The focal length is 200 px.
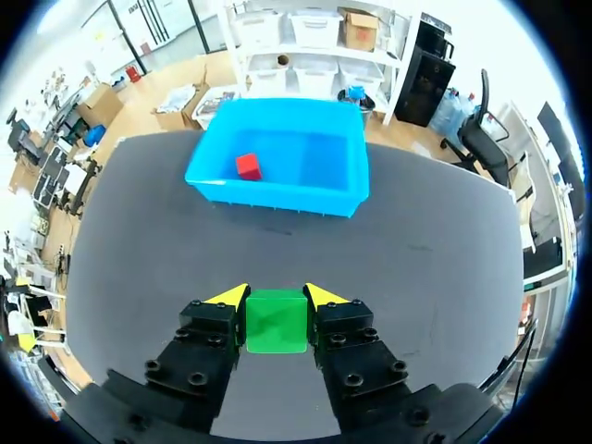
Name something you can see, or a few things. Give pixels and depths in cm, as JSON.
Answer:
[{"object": "red cube", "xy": [248, 166], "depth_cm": 27.0}, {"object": "green cube", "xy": [276, 320], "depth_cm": 8.5}, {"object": "box", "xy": [278, 170], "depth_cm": 29.8}]

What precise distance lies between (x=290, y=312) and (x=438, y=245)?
27.6 cm

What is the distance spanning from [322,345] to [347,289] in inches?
7.18

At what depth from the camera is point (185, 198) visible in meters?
0.296

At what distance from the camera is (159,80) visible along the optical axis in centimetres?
198.1

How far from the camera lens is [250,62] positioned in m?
1.117

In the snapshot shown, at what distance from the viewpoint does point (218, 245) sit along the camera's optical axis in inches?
10.32

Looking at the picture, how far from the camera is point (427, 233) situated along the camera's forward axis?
0.240 metres

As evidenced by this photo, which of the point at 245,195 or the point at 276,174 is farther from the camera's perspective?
the point at 276,174

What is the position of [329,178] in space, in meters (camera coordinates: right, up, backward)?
(0.067, 0.055, -0.285)

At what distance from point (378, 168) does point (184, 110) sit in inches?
57.28

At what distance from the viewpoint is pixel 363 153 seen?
0.706ft

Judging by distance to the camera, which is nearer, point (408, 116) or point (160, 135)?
point (160, 135)

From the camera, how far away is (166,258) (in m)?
0.260

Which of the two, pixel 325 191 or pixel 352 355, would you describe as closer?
pixel 352 355

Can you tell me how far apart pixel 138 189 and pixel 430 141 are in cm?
183.2

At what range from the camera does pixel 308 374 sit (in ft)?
0.615

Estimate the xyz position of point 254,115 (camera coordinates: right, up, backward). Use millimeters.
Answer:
(-51, 171, -299)
